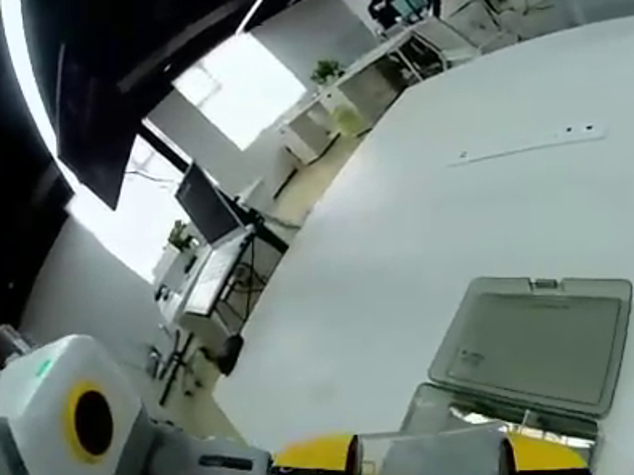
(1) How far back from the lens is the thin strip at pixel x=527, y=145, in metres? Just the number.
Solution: 0.434
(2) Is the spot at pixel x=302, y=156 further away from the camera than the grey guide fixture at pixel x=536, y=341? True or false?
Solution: True
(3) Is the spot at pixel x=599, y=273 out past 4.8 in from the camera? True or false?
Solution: True
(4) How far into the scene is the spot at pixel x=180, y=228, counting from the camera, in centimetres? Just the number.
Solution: 298.2
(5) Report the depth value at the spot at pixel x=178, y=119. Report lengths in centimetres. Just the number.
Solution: 452.2
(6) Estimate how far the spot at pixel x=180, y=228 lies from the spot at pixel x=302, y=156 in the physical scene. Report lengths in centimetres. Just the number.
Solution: 257.6
